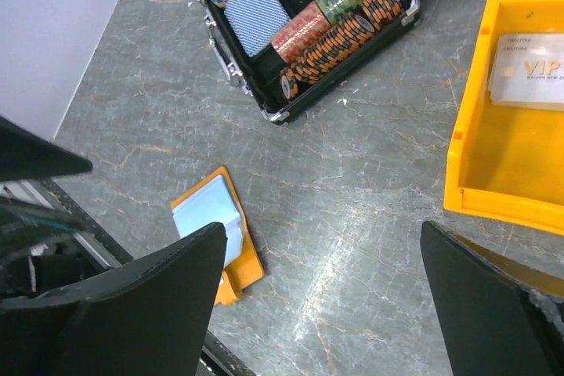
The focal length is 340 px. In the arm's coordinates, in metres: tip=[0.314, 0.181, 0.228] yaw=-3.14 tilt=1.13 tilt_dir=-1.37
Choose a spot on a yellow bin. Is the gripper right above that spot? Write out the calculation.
Yellow bin: at (545, 166)
Spot straight below the gripper: (407, 245)
Offset right in the image ≈ 0.128 m
Offset up in the image ≈ 0.068 m
Image right, in the arm's axes = (cos(yaw), sin(yaw)) = (cos(-3.14), sin(-3.14)) = (-1.000, -0.002)
Image up, in the arm's axes = (-sin(yaw), cos(yaw)) = (0.002, -1.000)
Move = offset right * image right + offset up * image up = 0.128 * (-1.000, -0.002) + 0.068 * (0.002, -1.000) = (-0.128, -0.068) m
Goal = tip + move = (0.314, 0.181) + (-0.128, -0.068) = (0.186, 0.113) m
Distance to move = sqrt((-0.128)^2 + (-0.068)^2) = 0.145 m
Lined up (within 0.02 m)? 0.145 >= 0.02, so no
